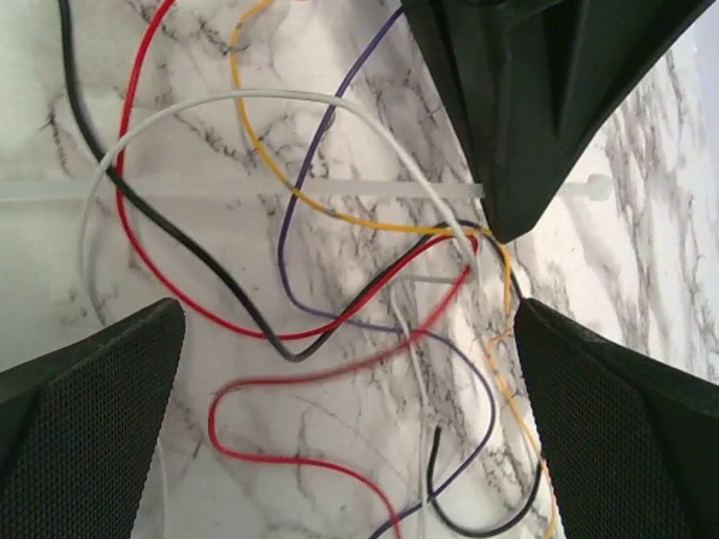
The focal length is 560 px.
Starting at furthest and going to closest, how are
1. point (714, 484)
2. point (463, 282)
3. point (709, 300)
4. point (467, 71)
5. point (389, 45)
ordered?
point (709, 300) → point (463, 282) → point (389, 45) → point (467, 71) → point (714, 484)

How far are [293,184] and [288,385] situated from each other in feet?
0.230

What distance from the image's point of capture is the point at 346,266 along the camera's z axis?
21.2 cm

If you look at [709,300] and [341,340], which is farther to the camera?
[709,300]

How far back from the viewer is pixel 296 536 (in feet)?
0.637

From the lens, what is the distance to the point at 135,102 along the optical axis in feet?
0.524

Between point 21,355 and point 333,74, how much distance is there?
14.1cm

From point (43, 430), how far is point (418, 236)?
17.6cm

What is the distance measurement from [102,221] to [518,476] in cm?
23.3

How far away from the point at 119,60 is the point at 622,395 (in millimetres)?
153

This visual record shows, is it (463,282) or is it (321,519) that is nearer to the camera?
(321,519)

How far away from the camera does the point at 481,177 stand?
0.160 m

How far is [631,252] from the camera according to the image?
0.386 m

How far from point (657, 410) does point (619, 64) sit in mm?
101

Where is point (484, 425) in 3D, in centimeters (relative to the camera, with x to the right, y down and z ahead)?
(5.9, 7.4, 26.7)

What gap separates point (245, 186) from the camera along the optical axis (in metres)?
0.184

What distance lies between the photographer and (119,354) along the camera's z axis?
0.111m

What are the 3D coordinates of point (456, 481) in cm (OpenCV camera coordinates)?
(4.3, 9.5, 25.2)

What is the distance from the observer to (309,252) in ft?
0.659

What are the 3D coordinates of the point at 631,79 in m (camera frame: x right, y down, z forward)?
(0.073, -0.051, 0.146)

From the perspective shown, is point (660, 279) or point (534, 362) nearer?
point (534, 362)

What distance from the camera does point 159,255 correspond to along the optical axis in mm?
164

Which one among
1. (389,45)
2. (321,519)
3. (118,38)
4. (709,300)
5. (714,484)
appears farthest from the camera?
(709,300)
